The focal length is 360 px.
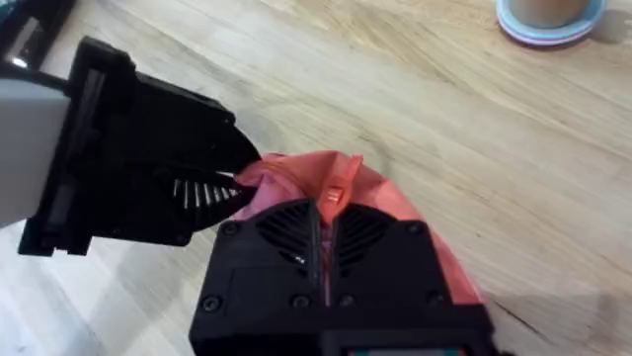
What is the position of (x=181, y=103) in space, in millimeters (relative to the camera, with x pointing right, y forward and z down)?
(-70, 181, -35)

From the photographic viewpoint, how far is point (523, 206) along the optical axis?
10.33 inches

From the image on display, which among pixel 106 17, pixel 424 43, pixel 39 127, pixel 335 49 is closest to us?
pixel 39 127

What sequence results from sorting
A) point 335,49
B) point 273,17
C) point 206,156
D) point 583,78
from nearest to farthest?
point 206,156, point 583,78, point 335,49, point 273,17

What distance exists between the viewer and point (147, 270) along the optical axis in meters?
0.33

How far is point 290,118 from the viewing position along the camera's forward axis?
350mm

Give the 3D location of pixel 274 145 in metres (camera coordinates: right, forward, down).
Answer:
(-0.044, 0.345, -0.026)

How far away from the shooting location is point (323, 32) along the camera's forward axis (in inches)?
14.89

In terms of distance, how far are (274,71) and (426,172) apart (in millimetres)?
191

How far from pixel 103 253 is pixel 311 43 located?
0.30 metres

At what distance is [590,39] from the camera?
294 mm

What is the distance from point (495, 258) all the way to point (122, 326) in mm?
314

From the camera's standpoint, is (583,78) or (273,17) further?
(273,17)

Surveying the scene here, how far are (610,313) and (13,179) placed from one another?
325mm

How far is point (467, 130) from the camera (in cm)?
29.6

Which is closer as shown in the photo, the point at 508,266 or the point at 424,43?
the point at 508,266

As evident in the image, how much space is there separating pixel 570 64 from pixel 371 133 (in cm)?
16.7

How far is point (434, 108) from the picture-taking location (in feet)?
1.02

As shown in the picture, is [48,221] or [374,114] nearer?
[48,221]

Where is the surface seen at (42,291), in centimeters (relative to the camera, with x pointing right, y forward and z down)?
(-27.6, 35.9, 11.8)

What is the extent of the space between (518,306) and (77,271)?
0.39 meters

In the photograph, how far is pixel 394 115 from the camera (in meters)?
0.32

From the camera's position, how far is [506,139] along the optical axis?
28.4cm
